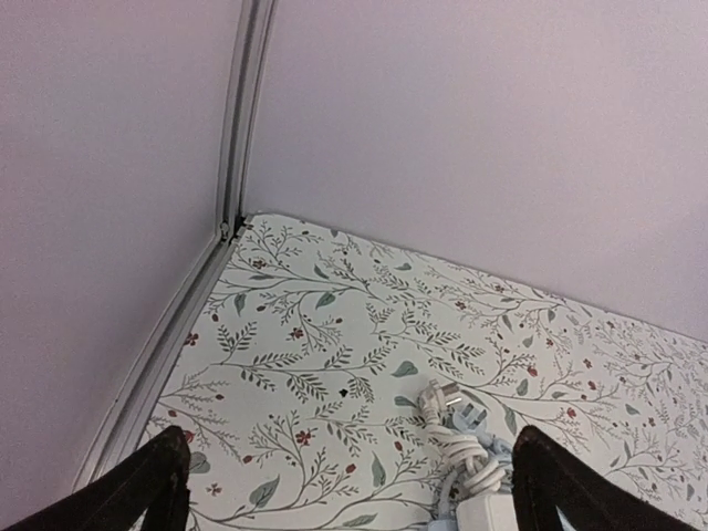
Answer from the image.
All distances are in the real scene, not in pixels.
The vector from the spot at (166, 104) to the spot at (133, 113) has a length of 48 mm.
Looking at the spot at (133, 113) and the spot at (552, 120), the camera sits closer to the spot at (133, 113).
From the viewpoint of this photo, the spot at (202, 483) is 238 mm away.
Of the spot at (166, 104) and the spot at (464, 47), the one in front from the camera's view is the spot at (166, 104).
The spot at (637, 53) is at a depth of 319 mm.
The spot at (304, 487) appears at a camera distance of 259 mm.
